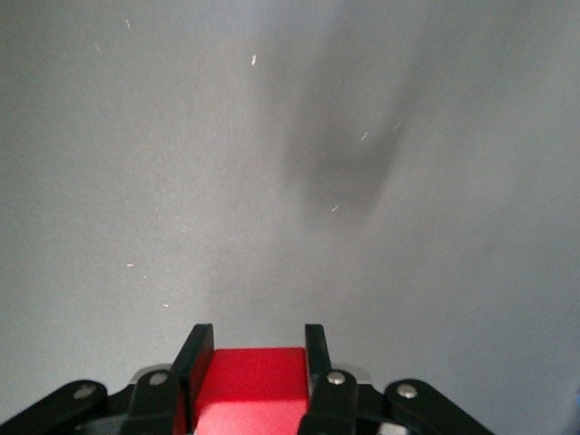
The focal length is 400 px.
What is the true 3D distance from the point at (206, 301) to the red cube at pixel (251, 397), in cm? 13.6
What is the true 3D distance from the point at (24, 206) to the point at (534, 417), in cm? 36.7
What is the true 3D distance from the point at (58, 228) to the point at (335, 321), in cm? 17.9
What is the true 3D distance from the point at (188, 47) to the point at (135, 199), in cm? 8.8
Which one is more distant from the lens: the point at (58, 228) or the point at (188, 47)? point at (58, 228)
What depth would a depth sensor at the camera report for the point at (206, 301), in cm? 25.5
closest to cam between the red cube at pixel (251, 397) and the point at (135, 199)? red cube at pixel (251, 397)
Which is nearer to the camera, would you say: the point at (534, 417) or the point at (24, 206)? point at (24, 206)
